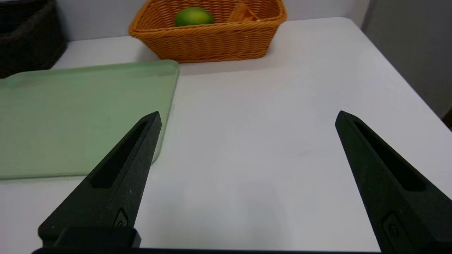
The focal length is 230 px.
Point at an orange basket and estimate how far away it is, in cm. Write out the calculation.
Location: (221, 41)
Edges: (128, 31), (276, 31)
Apparent size = 276 - 128 = 148 px
Physical size ≈ 26.6 cm
Depth = focal length * physical size / apparent size = 230 * 26.6 / 148 = 41.3 cm
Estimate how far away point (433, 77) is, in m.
0.692
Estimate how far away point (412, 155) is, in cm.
28.9
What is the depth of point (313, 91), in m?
0.389
